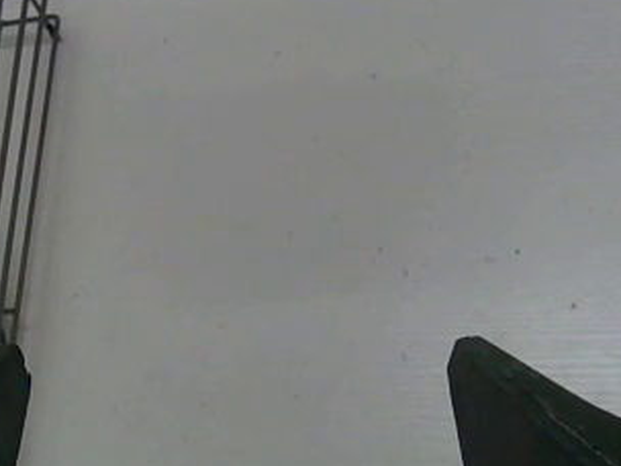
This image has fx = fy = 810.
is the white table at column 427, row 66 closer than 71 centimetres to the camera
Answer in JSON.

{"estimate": true}

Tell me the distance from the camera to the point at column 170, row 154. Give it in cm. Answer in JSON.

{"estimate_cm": 47.6}

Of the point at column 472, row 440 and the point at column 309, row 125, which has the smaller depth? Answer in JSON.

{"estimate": "point at column 472, row 440"}

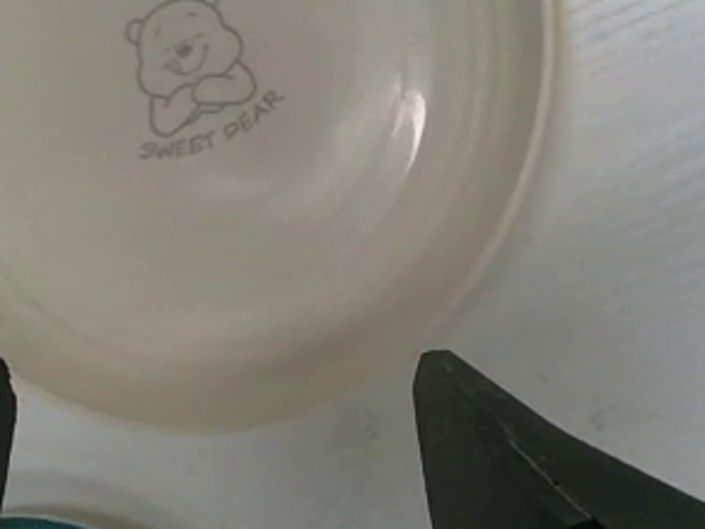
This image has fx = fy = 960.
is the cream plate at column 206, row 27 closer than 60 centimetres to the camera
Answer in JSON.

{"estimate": true}

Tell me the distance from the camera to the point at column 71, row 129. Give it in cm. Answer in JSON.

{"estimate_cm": 27.6}

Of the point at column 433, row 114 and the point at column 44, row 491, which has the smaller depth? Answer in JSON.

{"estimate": "point at column 433, row 114"}

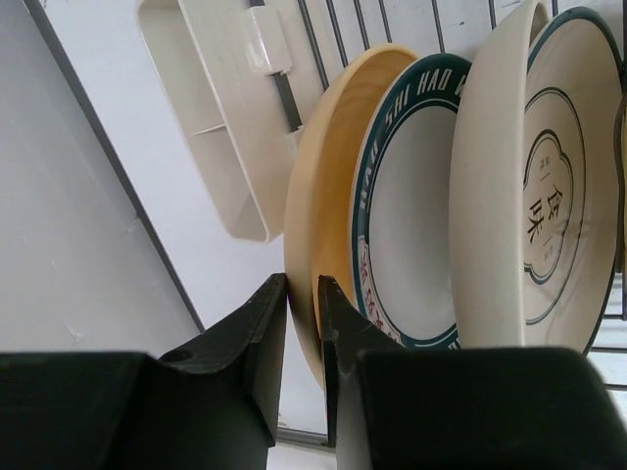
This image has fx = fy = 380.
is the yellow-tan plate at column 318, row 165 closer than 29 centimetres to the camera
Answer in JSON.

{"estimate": true}

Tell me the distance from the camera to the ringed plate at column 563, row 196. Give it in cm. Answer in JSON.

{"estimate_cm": 20.7}

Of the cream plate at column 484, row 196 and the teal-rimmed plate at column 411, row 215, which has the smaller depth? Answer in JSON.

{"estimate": "cream plate"}

